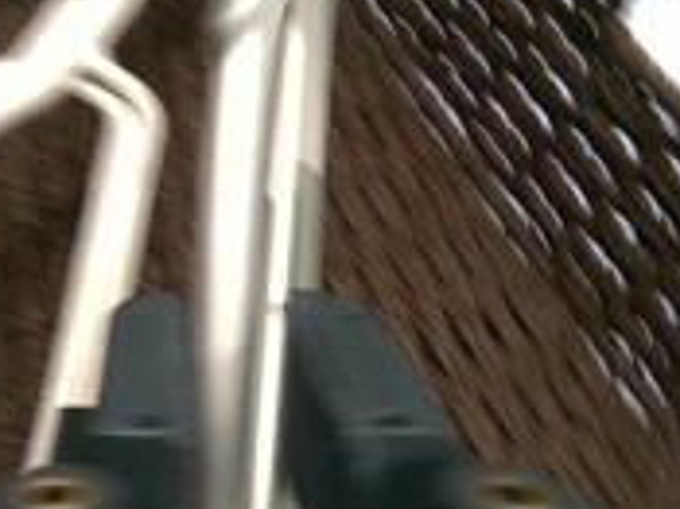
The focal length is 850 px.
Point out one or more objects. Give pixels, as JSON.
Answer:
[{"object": "thin hanger bar", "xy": [254, 238]}]

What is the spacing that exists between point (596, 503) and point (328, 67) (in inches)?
6.45

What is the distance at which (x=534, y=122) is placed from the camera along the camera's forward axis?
270 mm

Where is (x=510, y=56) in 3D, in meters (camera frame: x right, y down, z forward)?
(0.048, -0.058, 0.272)

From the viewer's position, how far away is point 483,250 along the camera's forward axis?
279mm

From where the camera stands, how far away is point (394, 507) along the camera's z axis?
3.04 inches

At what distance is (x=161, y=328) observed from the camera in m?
0.097

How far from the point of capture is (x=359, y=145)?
29.1 cm

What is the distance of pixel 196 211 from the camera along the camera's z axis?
0.259 metres

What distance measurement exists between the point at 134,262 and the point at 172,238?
0.048 ft

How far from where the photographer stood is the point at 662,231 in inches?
9.57

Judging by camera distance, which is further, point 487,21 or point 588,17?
point 487,21

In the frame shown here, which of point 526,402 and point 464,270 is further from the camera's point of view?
point 464,270

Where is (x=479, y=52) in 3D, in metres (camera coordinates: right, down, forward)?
(0.041, -0.062, 0.282)

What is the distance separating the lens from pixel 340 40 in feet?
1.035

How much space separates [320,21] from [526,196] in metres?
0.101

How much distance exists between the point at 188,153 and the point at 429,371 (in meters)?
0.100
